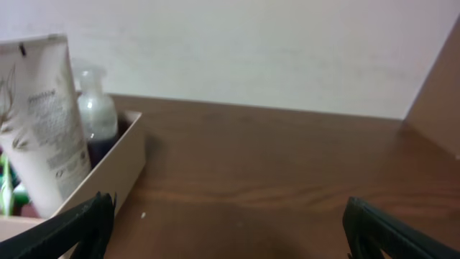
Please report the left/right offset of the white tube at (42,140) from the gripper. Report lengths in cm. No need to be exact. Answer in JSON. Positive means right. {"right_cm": -15}
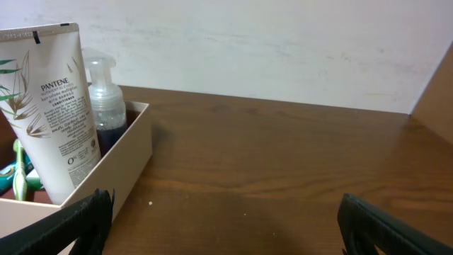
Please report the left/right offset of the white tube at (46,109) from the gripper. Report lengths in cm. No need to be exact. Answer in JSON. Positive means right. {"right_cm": -14}
